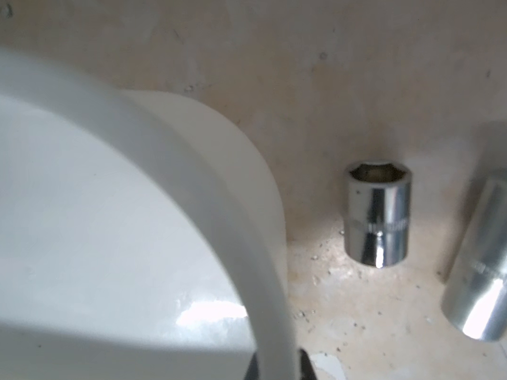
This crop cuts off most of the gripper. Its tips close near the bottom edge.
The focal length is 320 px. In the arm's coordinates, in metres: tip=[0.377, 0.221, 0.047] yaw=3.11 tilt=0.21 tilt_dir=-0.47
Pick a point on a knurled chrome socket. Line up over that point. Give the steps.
Knurled chrome socket: at (378, 182)
Spot straight below the gripper: (287, 290)
Error right in the image: about 0.026 m
Error up in the image: about 0.051 m
Image right, in the arm's axes = (cos(yaw), sin(yaw)) = (cos(3.11), sin(3.11)) = (-1.000, 0.032)
Image up, in the arm's axes = (-sin(yaw), cos(yaw)) = (-0.032, -1.000)
Move = error right * image right + error up * image up = 0.026 * (-1.000, 0.032) + 0.051 * (-0.032, -1.000) = (-0.028, -0.050) m
Goal = tip + move = (0.377, 0.221) + (-0.028, -0.050) = (0.349, 0.171) m
Length of the move = sqrt((-0.028)^2 + (-0.050)^2) = 0.057 m
Already lined up (within 0.02 m)? 0.057 >= 0.02, so no
